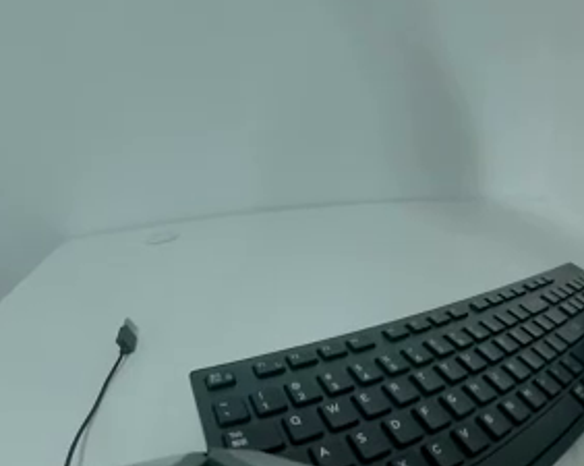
**Estimate the distance between the camera and point x=307, y=32. Give it in m. Just the number.**
0.530

**Estimate the distance between the camera and point x=141, y=119. Give it in m. Just the number.**
0.486

**Estimate the distance between the camera and point x=96, y=390. Give it in m. Just the number.**
0.161

**Estimate the distance between the camera and the USB plug at x=123, y=334. Give it in m. Just the number.**
0.199

